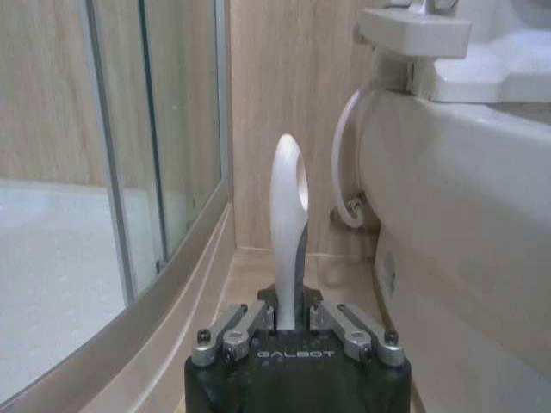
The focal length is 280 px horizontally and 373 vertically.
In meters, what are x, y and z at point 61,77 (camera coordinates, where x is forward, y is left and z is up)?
(0.822, 0.638, 0.301)

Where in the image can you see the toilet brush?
[288,214]

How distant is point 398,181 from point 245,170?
0.461 metres

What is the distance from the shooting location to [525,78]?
409 mm

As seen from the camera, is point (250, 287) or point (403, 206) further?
point (250, 287)

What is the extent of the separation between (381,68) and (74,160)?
92.1cm

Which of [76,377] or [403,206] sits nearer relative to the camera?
[76,377]

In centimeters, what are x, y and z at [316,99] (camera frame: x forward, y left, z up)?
(77.4, -10.9, 23.5)

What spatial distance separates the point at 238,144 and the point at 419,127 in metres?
0.521

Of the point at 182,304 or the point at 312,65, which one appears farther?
the point at 312,65

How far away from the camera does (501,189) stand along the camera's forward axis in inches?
11.72

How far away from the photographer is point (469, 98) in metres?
0.398

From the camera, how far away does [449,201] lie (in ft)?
1.237

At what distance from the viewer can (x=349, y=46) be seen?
2.386 ft

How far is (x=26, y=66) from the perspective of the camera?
2.680 feet

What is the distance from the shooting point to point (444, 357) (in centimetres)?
47.2

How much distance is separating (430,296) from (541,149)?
31.3cm

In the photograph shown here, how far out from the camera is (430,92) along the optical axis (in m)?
0.420
